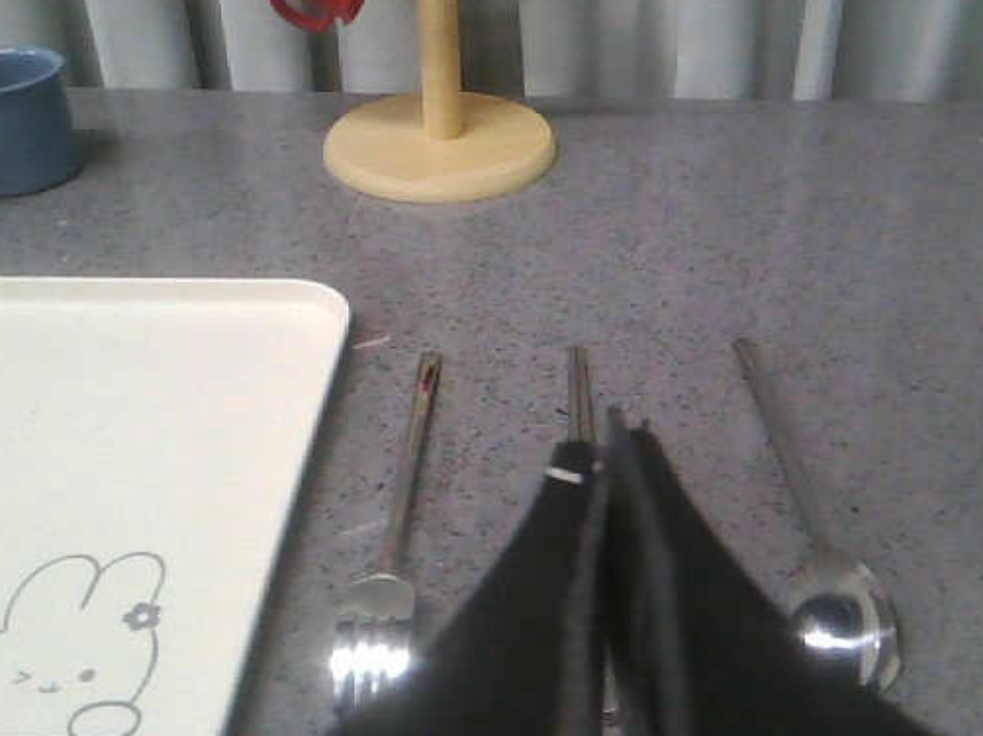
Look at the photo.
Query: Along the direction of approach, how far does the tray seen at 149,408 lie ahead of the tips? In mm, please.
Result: 259mm ahead.
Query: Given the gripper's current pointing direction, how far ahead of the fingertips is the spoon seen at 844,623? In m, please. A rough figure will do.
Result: Looks like 0.17m.
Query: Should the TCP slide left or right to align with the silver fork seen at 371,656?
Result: Left, judging by the image.
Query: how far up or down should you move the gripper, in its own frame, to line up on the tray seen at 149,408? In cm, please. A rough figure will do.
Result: The gripper's vertical error to the tray seen at 149,408, expressed in its own frame, is 14cm down.
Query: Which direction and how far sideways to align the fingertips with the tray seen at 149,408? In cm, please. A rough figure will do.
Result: 19cm to the left to line up with the tray seen at 149,408.
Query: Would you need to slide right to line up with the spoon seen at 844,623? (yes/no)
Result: Yes.
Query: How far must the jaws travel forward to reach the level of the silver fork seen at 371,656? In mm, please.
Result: I'd say 147mm.
